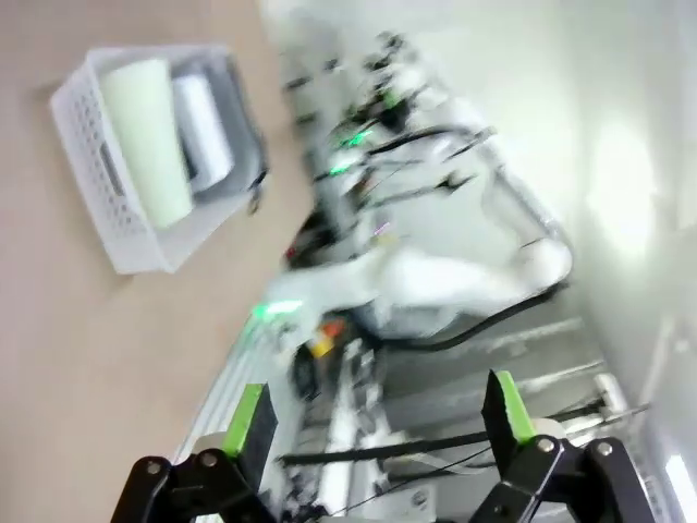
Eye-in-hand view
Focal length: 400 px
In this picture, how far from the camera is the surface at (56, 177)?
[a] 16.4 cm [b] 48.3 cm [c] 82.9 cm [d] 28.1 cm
d
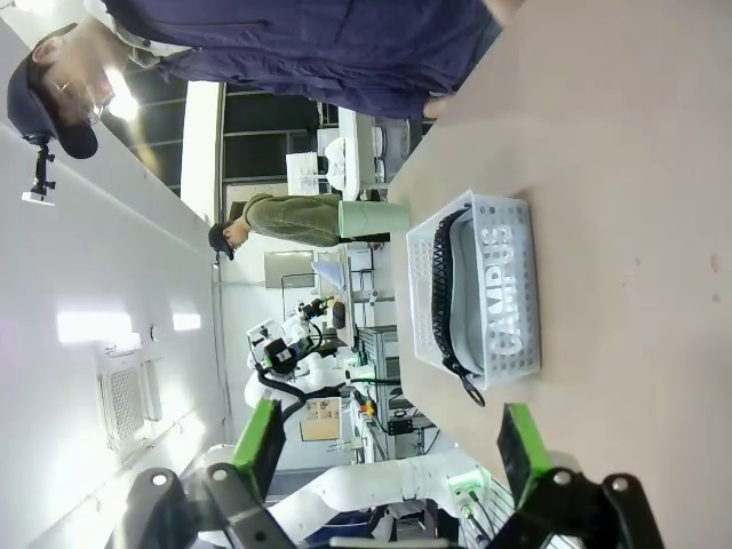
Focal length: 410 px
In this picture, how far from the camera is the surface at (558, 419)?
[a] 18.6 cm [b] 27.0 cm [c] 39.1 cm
c
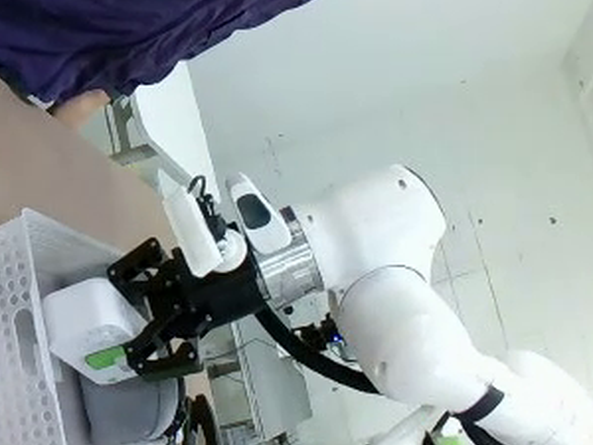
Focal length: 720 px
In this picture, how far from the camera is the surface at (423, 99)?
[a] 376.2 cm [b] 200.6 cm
a
